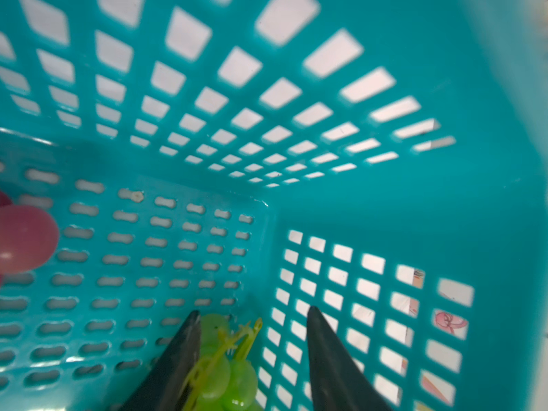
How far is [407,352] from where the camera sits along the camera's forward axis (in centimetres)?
9.6

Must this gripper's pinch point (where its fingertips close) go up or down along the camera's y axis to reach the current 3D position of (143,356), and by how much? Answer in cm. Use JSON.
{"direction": "down", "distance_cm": 1.9}

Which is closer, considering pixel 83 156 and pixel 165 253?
pixel 83 156

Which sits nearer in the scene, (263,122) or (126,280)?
(263,122)

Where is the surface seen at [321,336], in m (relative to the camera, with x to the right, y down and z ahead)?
(0.015, 0.040, 0.079)

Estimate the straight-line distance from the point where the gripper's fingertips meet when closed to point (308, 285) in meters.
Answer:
0.040

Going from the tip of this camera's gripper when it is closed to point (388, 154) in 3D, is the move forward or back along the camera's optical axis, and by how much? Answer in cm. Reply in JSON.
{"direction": "back", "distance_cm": 2.2}

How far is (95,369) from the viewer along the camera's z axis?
9.6cm

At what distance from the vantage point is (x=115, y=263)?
9.4 cm

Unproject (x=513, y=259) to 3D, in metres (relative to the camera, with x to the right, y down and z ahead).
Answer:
(0.076, 0.016, 0.082)

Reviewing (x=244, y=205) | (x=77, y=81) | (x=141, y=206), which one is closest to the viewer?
(x=77, y=81)

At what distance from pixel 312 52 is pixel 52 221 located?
8.1 centimetres

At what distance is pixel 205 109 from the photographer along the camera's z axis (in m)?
0.058

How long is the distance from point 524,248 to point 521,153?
31 mm

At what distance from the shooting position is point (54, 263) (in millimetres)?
81

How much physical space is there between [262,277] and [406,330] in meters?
0.072

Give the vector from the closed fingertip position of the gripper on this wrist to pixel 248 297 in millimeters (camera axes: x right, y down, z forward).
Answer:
(-7, 3, 41)

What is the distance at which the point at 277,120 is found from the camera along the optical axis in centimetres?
6.1

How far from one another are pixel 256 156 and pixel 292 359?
101mm

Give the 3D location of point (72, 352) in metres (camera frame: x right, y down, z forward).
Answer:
(-0.083, 0.056, 0.088)

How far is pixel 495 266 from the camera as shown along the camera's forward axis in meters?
0.085

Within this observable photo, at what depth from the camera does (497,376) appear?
8.2 cm

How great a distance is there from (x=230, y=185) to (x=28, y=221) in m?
0.075

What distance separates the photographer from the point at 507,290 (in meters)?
0.083

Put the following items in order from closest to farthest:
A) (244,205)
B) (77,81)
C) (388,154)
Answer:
(77,81), (388,154), (244,205)

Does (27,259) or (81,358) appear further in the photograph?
(81,358)

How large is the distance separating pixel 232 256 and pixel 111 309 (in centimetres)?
6.0
